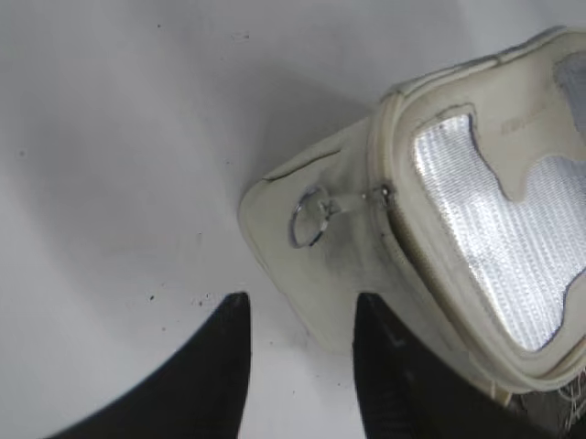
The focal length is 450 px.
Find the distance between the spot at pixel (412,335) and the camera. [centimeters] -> Approximately 9.4 cm
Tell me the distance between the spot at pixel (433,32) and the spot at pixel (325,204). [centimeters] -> Approximately 28.7 cm
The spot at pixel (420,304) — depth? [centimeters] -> Approximately 17.7 cm
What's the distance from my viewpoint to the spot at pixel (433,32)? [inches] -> Approximately 16.1 in
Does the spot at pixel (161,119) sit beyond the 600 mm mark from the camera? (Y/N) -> N
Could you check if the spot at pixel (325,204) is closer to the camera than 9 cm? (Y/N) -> N
